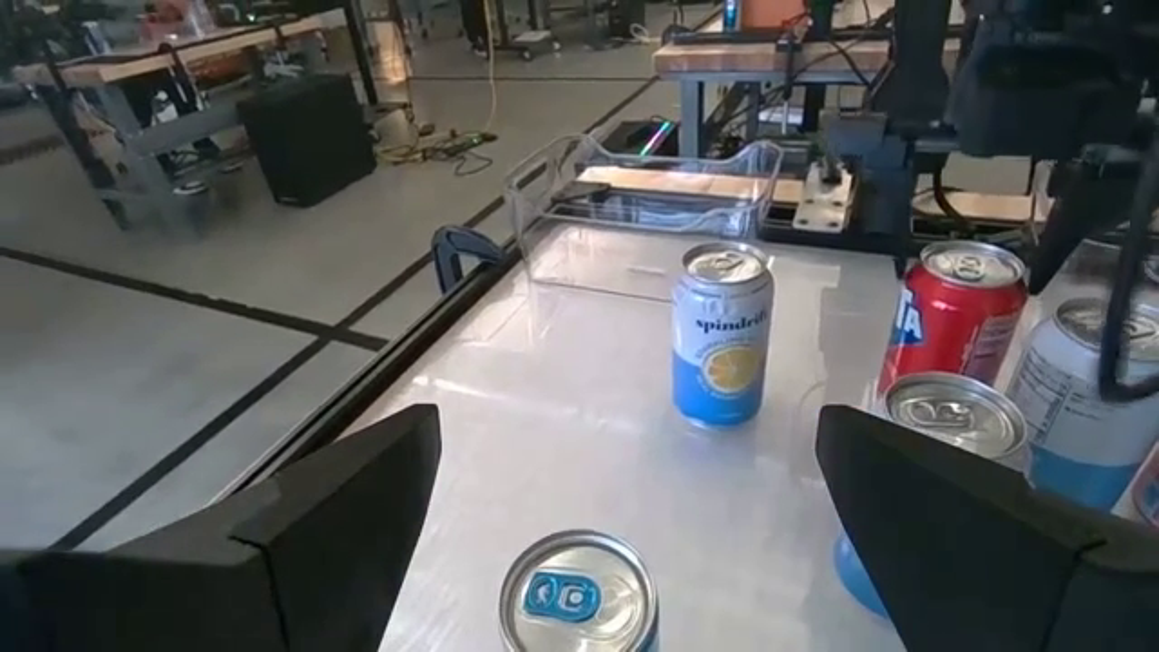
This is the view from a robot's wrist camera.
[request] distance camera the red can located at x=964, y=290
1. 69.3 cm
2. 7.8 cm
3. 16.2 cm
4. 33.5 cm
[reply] 4. 33.5 cm
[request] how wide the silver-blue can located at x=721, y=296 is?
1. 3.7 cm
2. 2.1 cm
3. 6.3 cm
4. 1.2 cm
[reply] 3. 6.3 cm
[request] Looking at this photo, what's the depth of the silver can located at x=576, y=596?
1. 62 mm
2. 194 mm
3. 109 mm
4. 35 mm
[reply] 2. 194 mm
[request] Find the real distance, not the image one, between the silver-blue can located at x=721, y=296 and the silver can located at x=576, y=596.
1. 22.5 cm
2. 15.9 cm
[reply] 1. 22.5 cm
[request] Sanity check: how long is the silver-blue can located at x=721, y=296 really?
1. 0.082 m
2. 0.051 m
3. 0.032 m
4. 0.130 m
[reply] 4. 0.130 m
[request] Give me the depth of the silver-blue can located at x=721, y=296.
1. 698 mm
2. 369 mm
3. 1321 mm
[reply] 2. 369 mm
